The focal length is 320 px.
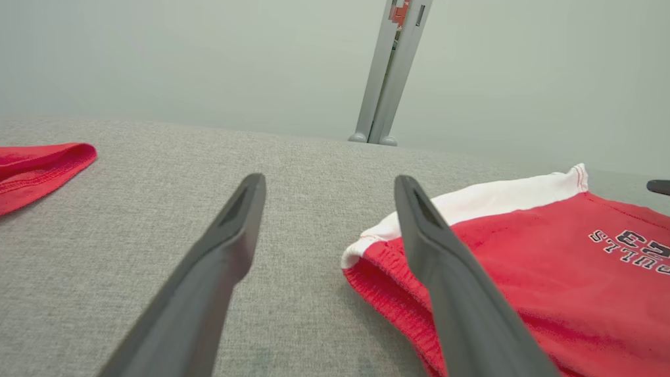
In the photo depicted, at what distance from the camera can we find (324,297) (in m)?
0.183

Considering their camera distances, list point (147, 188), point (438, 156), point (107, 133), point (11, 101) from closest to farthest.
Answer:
point (147, 188), point (107, 133), point (438, 156), point (11, 101)

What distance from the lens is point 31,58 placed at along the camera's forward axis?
51.7 cm

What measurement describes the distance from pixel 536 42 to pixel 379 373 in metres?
0.683

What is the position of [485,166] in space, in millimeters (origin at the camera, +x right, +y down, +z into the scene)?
(169, -25, 367)

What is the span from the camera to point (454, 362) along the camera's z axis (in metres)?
0.068

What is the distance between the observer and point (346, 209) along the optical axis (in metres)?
0.248

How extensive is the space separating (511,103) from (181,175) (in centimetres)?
67.7

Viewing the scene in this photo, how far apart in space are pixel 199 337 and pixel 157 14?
23.97 inches

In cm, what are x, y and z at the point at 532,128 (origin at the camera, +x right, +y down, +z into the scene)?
(44.0, -13.4, 72.4)

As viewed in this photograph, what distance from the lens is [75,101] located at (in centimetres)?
57.3

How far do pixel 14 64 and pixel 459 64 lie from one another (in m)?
0.824

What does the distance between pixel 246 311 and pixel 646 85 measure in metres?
0.934

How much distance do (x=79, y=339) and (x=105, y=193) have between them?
10.8 centimetres

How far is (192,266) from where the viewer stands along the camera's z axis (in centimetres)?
7.0

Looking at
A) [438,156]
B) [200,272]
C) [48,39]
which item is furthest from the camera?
[48,39]

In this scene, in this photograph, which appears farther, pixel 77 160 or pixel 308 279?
pixel 77 160

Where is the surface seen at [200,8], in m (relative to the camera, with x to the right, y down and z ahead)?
(-0.224, -0.300, 0.507)

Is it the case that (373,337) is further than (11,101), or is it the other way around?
(11,101)

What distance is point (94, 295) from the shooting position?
0.520 ft

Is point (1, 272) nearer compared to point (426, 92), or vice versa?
point (1, 272)

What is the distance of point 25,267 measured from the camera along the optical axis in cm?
16.3

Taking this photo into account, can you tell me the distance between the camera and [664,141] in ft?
2.585
